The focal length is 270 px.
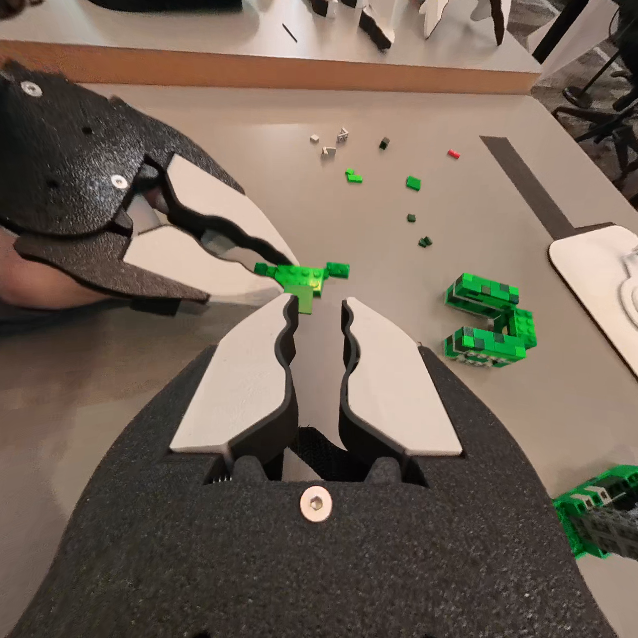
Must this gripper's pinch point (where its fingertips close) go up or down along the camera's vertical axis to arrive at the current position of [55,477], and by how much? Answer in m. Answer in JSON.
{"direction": "down", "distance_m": 0.101}

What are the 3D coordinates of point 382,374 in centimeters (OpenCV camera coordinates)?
(2.0, 1.7, 8.3)

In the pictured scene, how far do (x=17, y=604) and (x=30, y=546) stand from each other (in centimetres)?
2.3

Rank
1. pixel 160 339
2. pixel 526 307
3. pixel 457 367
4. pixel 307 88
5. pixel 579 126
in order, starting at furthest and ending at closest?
pixel 579 126 → pixel 307 88 → pixel 526 307 → pixel 457 367 → pixel 160 339

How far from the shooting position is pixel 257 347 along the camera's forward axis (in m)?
0.092

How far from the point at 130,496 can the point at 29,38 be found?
1.361ft

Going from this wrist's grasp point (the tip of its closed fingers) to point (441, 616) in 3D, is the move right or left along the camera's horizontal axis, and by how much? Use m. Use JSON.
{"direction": "right", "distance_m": 0.017}

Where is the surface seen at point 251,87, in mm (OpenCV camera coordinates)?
(-82, -282, 326)

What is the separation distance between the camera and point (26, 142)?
105 millimetres

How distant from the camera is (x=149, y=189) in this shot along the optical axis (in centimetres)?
14.2

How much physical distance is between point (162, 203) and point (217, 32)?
301 mm

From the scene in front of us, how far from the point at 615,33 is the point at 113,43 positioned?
8.033 ft

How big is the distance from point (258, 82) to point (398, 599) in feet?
1.450

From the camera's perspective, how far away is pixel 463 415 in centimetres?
7.0

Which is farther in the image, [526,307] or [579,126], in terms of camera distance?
[579,126]

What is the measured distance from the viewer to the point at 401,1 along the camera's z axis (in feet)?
1.445

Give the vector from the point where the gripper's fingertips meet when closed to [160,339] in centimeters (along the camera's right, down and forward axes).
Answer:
(-11.6, 2.4, 5.2)

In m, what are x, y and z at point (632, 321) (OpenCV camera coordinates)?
(0.338, 0.003, 0.288)

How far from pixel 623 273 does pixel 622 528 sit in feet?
0.964

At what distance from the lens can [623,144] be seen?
5.391 feet

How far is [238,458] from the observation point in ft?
0.205

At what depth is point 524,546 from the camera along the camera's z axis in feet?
0.156

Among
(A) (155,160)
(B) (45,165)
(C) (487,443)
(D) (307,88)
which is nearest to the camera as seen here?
(C) (487,443)

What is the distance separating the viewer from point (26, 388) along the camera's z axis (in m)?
0.168

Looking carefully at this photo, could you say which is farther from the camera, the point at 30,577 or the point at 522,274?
the point at 522,274

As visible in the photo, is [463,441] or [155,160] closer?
[463,441]

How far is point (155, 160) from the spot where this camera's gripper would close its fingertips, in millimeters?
110
